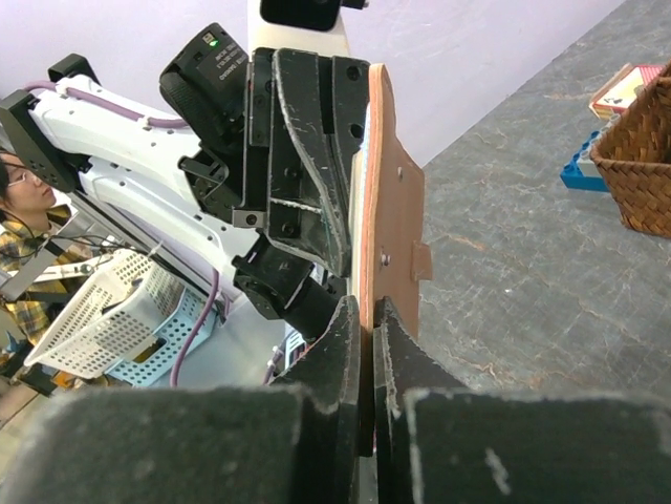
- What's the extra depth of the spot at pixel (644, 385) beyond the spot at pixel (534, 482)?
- Roughly 243 mm.
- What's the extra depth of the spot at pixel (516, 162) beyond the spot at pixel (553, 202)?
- Roughly 99 mm.
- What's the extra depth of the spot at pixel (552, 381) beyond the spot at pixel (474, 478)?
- Roughly 290 mm.
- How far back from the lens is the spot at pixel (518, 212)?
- 482 mm.
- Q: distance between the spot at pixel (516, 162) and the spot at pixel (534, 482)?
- 578 mm
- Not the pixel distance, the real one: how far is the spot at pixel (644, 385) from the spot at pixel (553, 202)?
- Somewhere around 228 mm.
